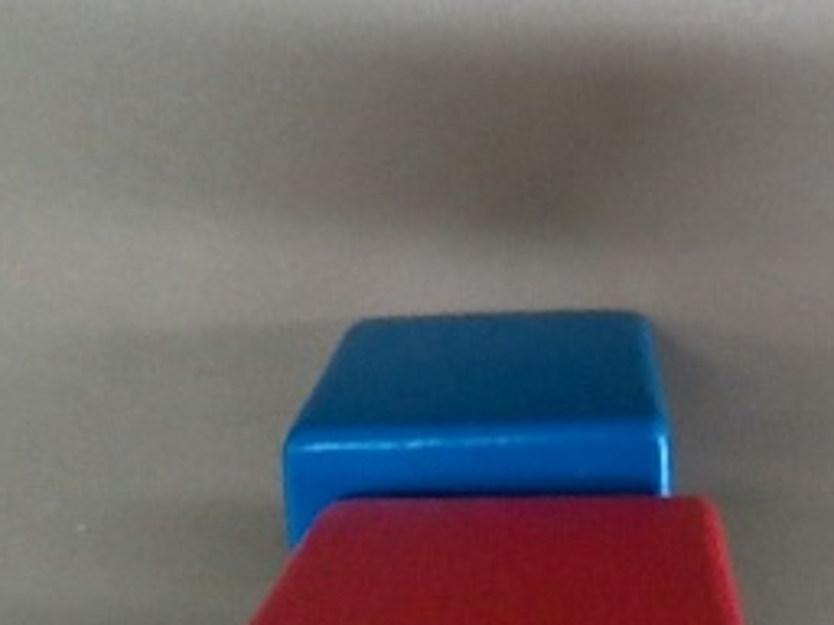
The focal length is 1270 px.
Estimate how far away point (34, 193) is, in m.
0.199
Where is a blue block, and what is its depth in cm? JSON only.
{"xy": [464, 402], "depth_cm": 17.3}
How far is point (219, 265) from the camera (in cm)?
20.3
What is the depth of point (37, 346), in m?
0.205
